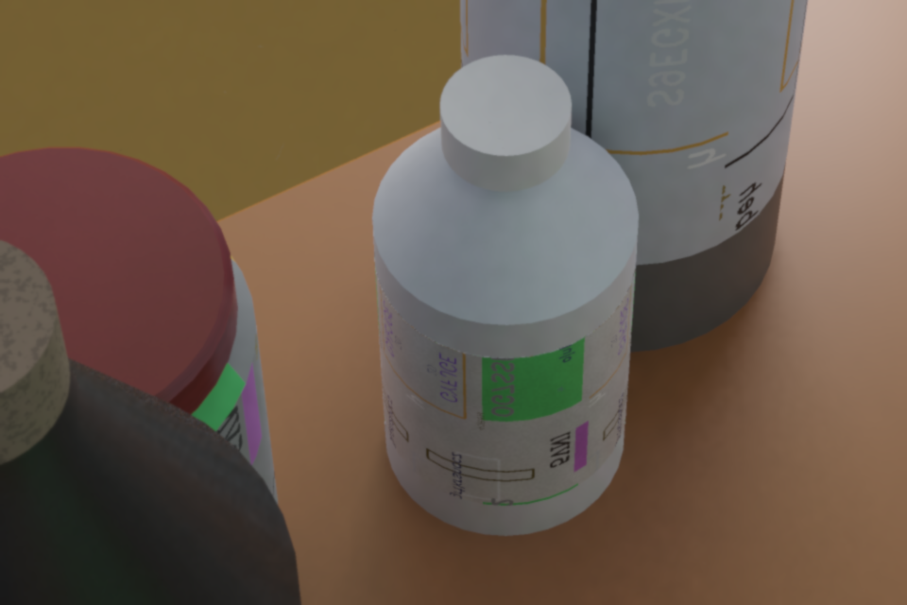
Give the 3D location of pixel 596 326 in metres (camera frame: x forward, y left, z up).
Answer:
(0.656, -0.034, -0.006)

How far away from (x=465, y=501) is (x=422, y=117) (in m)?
1.296

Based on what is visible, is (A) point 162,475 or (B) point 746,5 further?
(B) point 746,5

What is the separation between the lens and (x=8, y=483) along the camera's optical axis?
0.385 meters

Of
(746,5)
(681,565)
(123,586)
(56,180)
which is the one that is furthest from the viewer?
(681,565)

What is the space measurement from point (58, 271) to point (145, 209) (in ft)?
0.081

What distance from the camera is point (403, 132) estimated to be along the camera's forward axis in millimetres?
1981

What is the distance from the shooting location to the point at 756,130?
2.275 ft

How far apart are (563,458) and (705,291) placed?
73 mm

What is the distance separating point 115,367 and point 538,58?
14.5 centimetres

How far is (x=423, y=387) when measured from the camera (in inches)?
26.54

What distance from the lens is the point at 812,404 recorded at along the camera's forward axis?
740 mm

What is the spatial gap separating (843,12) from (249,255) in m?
0.196

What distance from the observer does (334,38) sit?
2.035 m

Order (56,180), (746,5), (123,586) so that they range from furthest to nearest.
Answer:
(746,5), (56,180), (123,586)

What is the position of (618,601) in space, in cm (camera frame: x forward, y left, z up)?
(70.5, -4.2, -7.7)

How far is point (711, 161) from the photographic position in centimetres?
69.1

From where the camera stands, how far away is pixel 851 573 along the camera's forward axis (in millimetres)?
709

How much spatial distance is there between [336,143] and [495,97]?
4.443ft

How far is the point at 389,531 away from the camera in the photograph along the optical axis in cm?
71.8

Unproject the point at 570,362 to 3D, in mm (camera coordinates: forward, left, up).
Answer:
(660, -28, -14)

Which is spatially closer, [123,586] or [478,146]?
[123,586]
